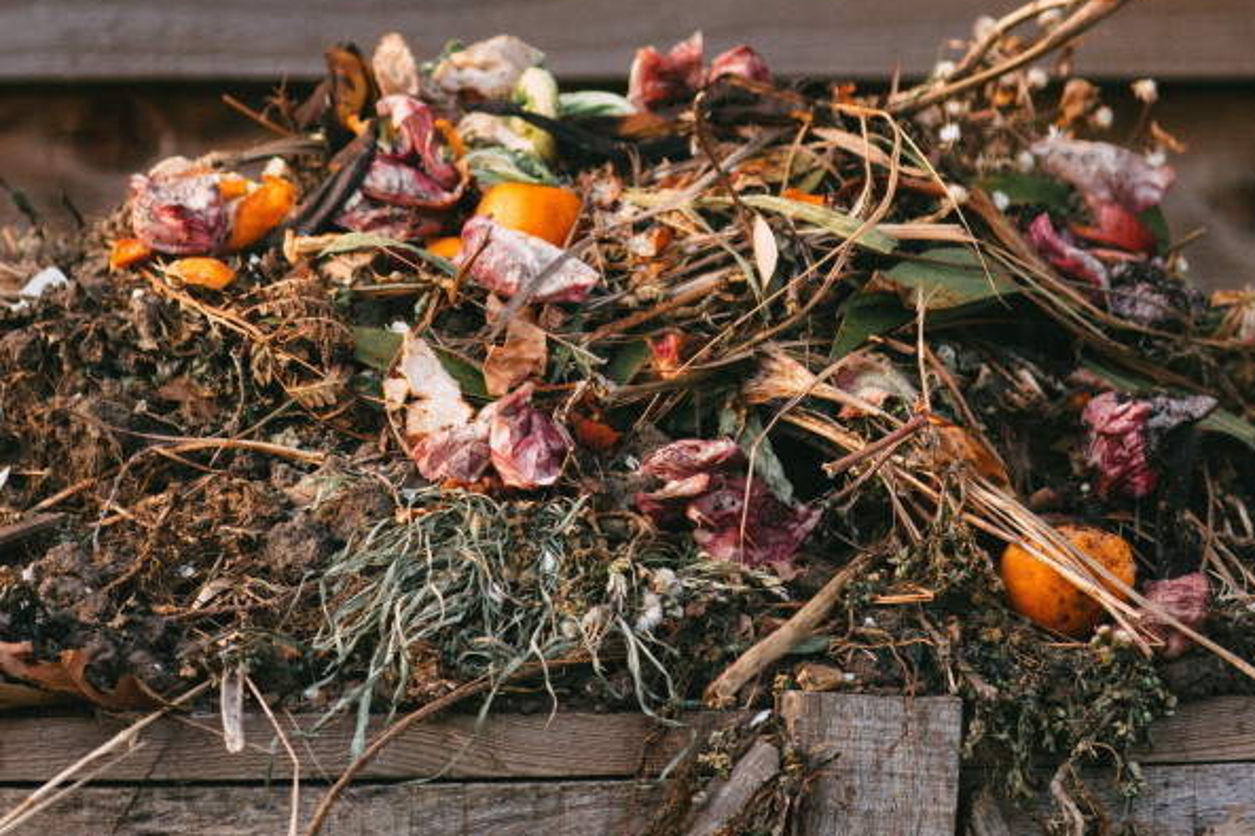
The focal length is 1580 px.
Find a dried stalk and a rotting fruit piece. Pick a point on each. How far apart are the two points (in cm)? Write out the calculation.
Dried stalk: at (1065, 30), depth ≈ 89.1 cm
Rotting fruit piece: at (1057, 589), depth ≈ 76.9 cm
Gap in the image plane ≈ 30.8 cm
Depth gap = 89.1 - 76.9 = 12.2 cm
Distance = √(gap in the image plane² + depth gap²) = √(30.8² + 12.2²) = 33.1 cm
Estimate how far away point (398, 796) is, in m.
0.714
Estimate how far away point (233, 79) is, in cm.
117.9
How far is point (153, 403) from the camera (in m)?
0.857
